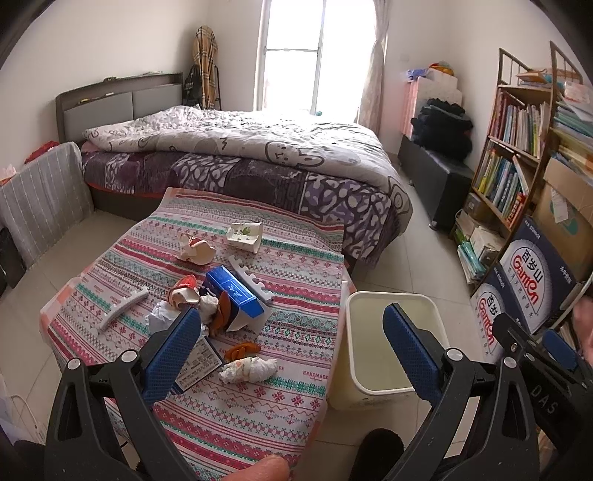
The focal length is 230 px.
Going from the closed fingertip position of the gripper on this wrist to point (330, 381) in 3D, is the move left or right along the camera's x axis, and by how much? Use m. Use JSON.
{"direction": "right", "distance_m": 0.062}

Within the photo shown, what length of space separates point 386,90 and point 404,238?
1820 millimetres

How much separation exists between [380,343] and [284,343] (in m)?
0.351

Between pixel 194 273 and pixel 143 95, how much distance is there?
2094 millimetres

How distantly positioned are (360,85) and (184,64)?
2003mm

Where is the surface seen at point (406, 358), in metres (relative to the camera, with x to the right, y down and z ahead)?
(0.052, 0.051, 0.084)

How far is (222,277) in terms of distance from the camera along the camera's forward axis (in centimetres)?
40.2

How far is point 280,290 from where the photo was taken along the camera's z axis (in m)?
0.446

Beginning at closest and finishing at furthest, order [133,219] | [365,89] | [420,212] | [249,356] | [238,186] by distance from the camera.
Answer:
[249,356] < [238,186] < [133,219] < [420,212] < [365,89]

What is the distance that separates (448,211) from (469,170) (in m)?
0.405

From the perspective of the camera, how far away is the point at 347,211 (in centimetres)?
64.5

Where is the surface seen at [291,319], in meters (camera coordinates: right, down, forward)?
(-0.001, 0.133, 0.393)

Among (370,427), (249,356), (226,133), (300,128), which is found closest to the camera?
(249,356)

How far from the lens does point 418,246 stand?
1.046 m

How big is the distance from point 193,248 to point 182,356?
0.377 meters

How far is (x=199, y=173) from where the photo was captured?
73.8 cm

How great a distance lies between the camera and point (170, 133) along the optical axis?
33.85 inches

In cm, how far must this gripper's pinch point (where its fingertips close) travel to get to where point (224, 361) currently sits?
26.0

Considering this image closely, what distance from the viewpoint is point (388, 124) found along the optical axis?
2.085m

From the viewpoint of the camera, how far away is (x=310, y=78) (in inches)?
82.32

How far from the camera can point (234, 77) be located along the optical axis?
2177 millimetres

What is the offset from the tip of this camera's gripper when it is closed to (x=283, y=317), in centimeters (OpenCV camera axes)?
(-1.5, 9.5, 26.6)

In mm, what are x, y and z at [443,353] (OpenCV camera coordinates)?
(59, 42, 67)

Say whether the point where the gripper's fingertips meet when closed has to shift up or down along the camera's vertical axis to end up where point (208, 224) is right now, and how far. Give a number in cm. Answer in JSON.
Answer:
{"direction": "up", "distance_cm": 9.2}

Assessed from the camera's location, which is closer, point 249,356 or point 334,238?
point 249,356

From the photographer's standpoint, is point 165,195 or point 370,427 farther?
point 165,195

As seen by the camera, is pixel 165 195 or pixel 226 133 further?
pixel 226 133
